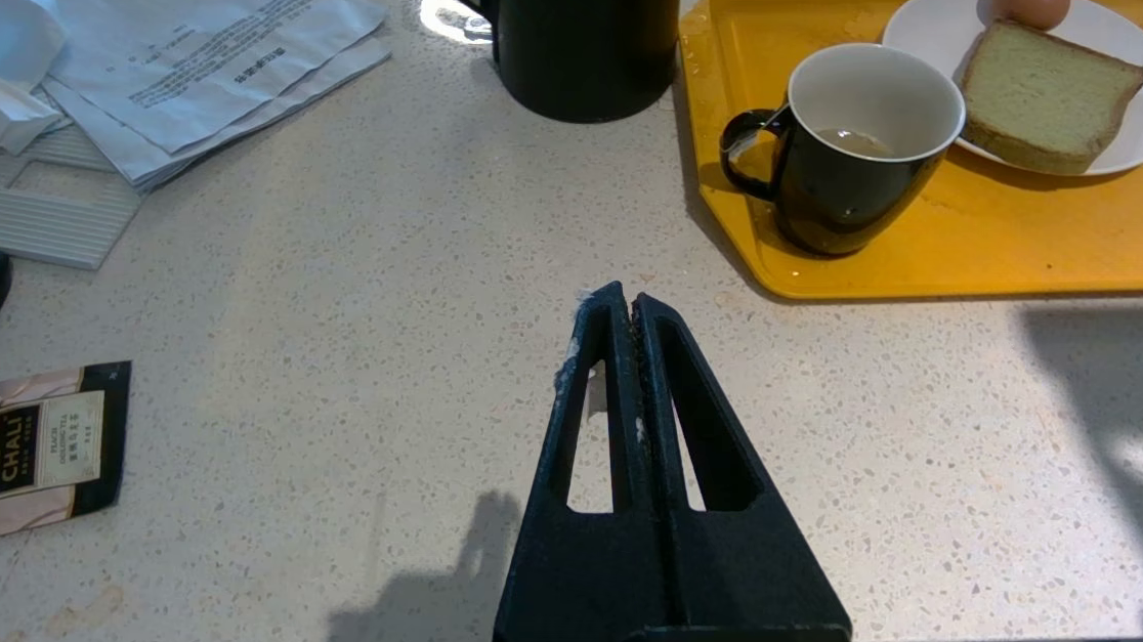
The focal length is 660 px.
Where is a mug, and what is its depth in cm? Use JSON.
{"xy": [869, 120], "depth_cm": 38.7}
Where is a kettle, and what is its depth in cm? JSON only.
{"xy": [578, 12], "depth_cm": 40.6}
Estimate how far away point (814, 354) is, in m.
0.376
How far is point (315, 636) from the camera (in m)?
0.311
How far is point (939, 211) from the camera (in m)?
0.425
